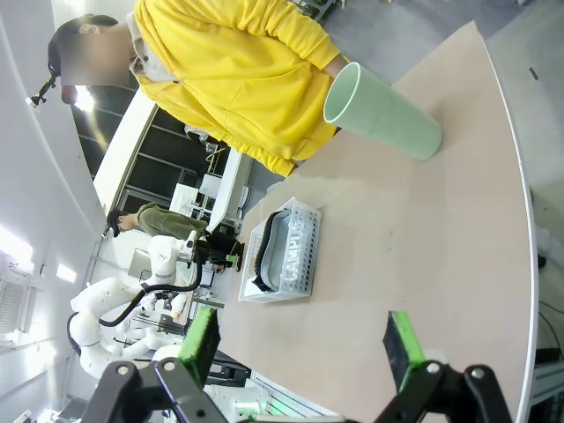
Ranking pixel (149, 129) and pixel (434, 40) by depth, the farther comes out as pixel (149, 129).
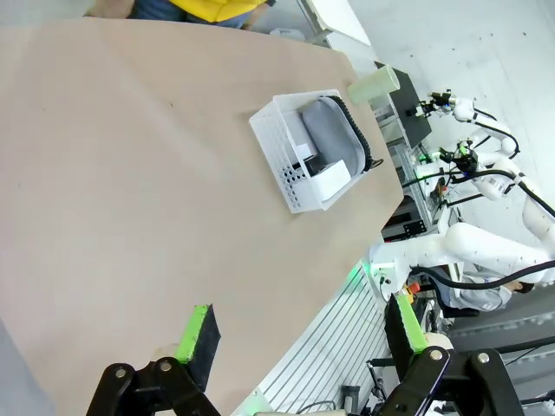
Ranking pixel (443, 51) and pixel (417, 289) by depth, the farther comes out as pixel (443, 51).
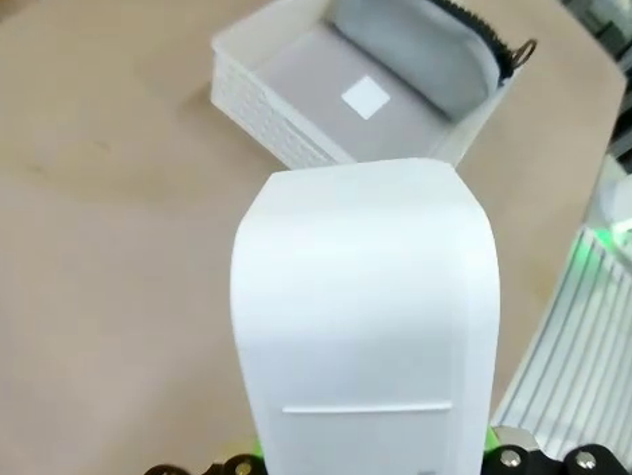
Ranking pixel (586, 7) and pixel (264, 389) by depth, the farther comes out as pixel (586, 7).
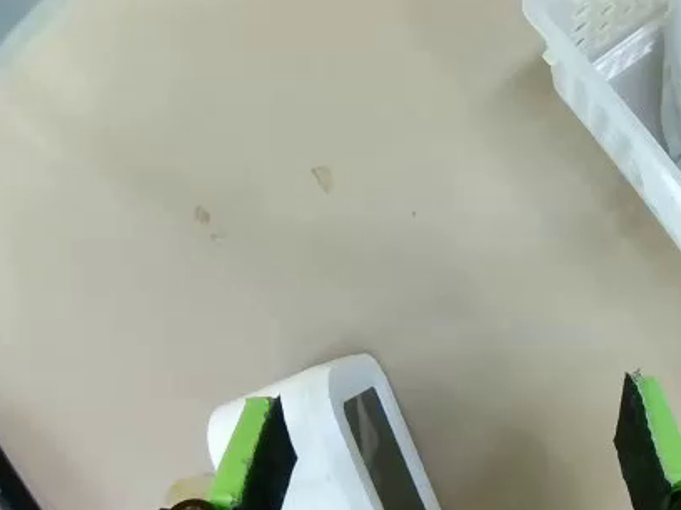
Ranking pixel (65, 77) and pixel (361, 155) by depth, the farther comes out as pixel (65, 77).
